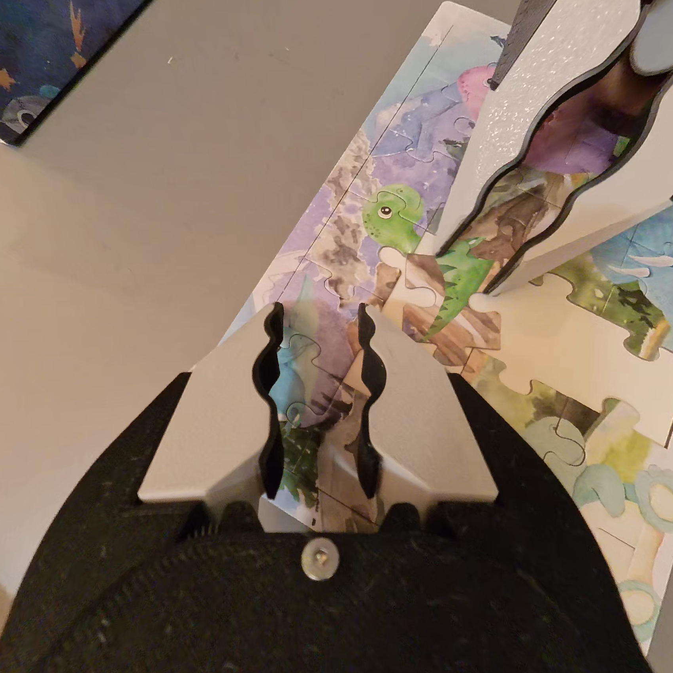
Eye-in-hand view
Q: Depth estimate for the table at (x=152, y=249), please. Use centimeters. No need to be exact.
A: 16 cm
Q: Need to know if the dinosaur jigsaw tray at (x=583, y=352) is further from the camera than point (x=223, y=493). Reply YES or NO.
A: YES
Q: Find the depth of the dark blue space-pattern board at (x=29, y=24). Use centimeters. No need to be exact.
A: 16 cm
Q: Tell me how far into the scene point (x=481, y=469) sits, measured from the camera. Use centimeters. No need to be exact.
A: 7 cm
Q: For this image, is the camera closer to point (x=29, y=397) or not, when compared with point (x=269, y=462)? Reply YES or NO.
A: NO
Q: What's the length of the vector from the table at (x=152, y=249) to the dinosaur jigsaw tray at (x=583, y=352)? Use centimeters. No need to be exact.
A: 22 cm
